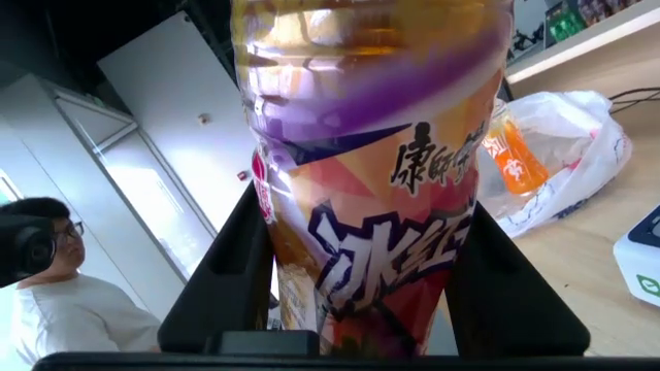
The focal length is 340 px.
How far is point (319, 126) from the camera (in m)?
0.06
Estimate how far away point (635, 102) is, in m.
0.63
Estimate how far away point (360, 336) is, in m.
0.09
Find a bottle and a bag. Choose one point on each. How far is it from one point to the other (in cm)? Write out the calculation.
Bottle: at (523, 171), depth ~ 59.1 cm
Bag: at (579, 142), depth ~ 58.6 cm
Gap across the image ~ 10.7 cm
Depth gap = 59.1 - 58.6 = 0.5 cm
Distance = sqrt(gap across the image**2 + depth gap**2) = sqrt(10.7**2 + 0.5**2) = 10.7 cm
